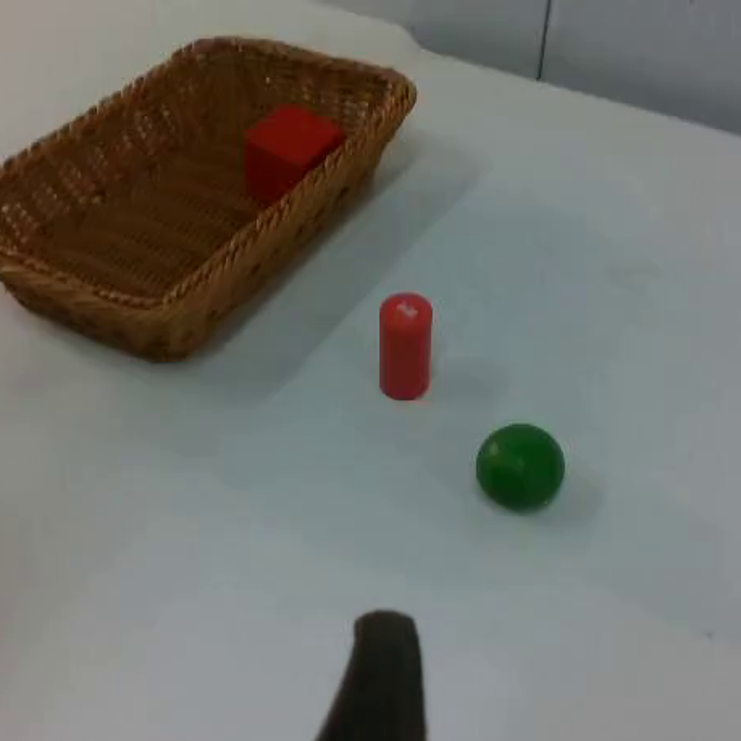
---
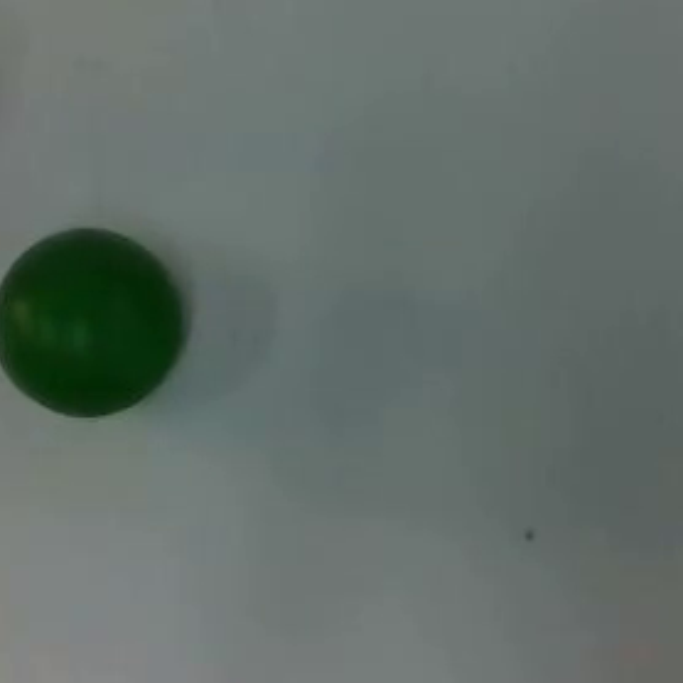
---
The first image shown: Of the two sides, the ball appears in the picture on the right.
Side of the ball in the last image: left.
